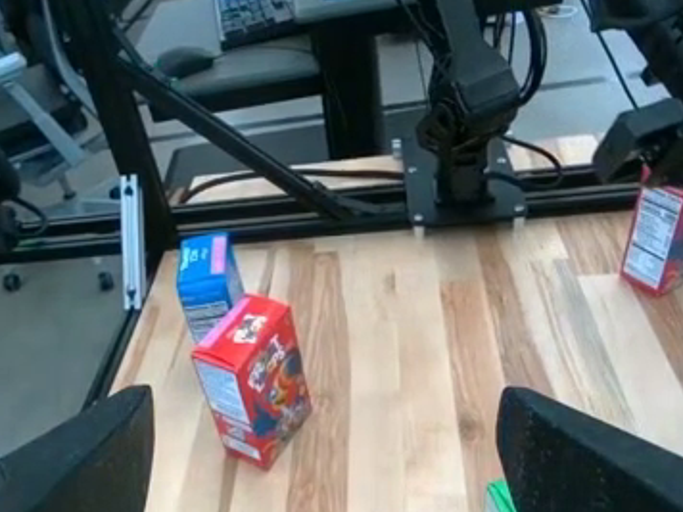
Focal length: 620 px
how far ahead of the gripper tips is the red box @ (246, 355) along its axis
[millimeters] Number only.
301

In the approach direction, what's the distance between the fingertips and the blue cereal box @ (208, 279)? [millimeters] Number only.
392

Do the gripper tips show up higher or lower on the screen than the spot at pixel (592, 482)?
higher

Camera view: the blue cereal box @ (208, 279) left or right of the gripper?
left

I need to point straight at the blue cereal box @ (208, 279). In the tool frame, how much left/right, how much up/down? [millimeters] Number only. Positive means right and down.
[-65, 100]

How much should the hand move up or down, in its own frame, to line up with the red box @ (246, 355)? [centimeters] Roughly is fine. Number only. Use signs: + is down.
13

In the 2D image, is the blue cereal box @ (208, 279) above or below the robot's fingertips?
above

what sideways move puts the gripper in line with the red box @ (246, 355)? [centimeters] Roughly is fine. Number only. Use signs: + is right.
-3

